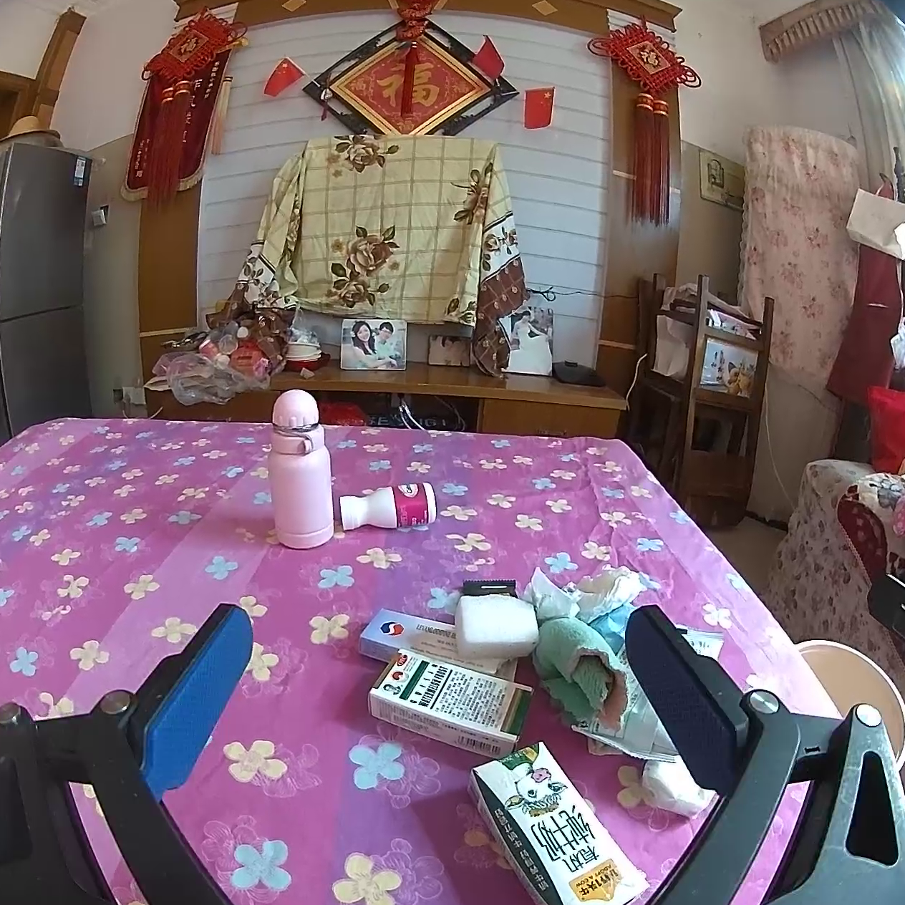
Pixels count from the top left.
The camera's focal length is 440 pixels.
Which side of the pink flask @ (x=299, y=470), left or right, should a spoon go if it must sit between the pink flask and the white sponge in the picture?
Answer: right
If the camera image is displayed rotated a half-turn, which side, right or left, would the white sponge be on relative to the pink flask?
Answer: left
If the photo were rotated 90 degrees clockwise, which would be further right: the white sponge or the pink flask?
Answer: the pink flask
